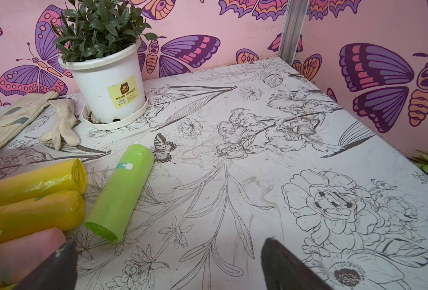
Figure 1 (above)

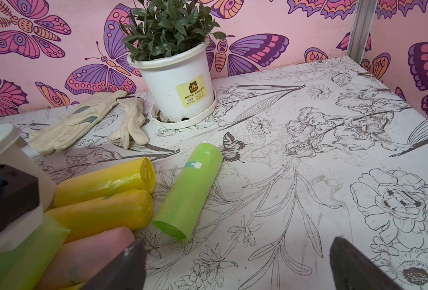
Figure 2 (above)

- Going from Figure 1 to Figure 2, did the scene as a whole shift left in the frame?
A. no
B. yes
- A
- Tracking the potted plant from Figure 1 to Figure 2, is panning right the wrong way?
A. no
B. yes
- A
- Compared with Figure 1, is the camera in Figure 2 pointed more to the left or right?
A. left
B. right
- A
